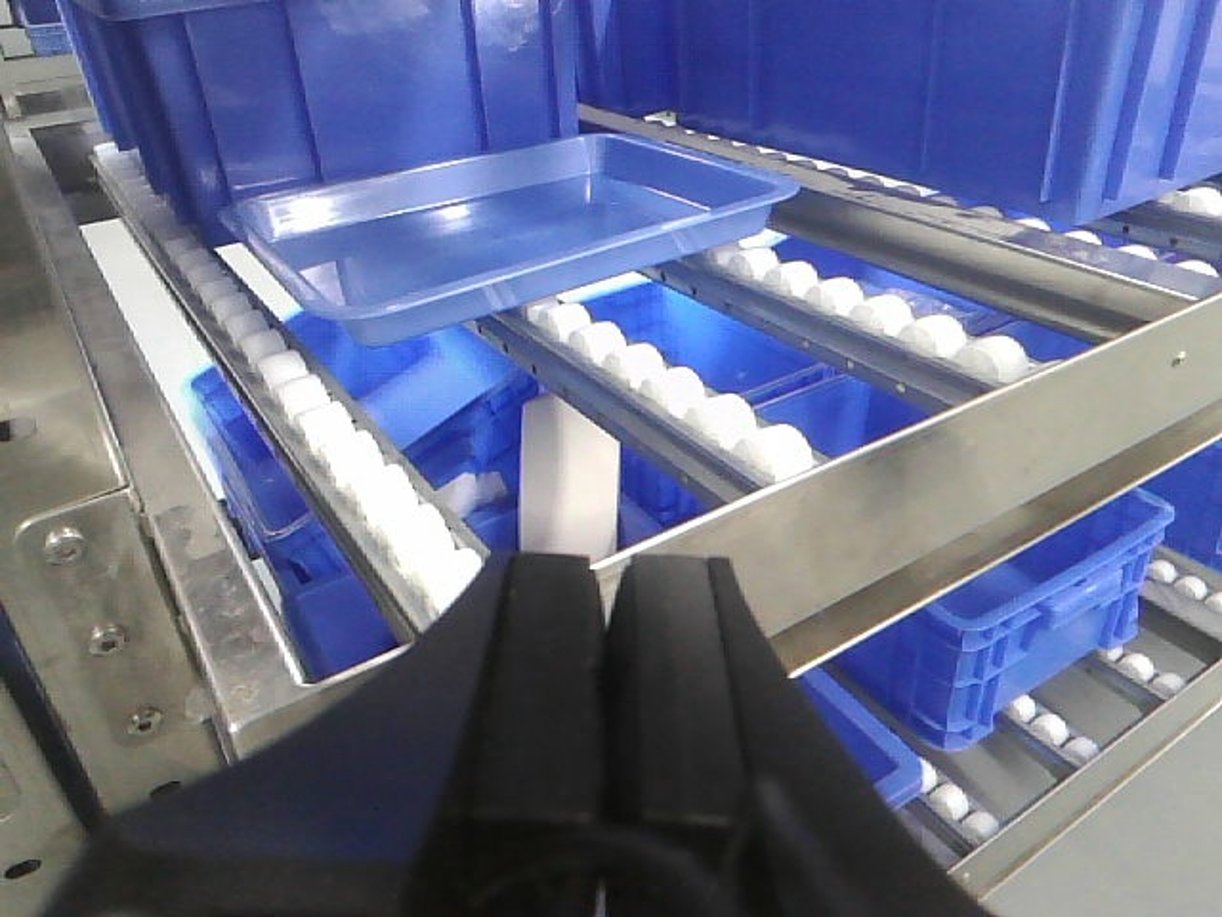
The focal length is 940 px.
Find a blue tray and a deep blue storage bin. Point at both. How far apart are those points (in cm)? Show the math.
Blue tray: pixel (396, 256), depth: about 61.3 cm
Deep blue storage bin: pixel (1058, 109), depth: about 55.7 cm
Gap in the image plane: about 40.7 cm
Depth gap = 61.3 - 55.7 = 5.6 cm
Total distance = sqrt(gap in the image plane^2 + depth gap^2) = sqrt(40.7^2 + 5.6^2) = 41.1 cm
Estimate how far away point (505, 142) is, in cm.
75.5
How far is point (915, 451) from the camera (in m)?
0.360
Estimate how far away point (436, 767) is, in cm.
6.9
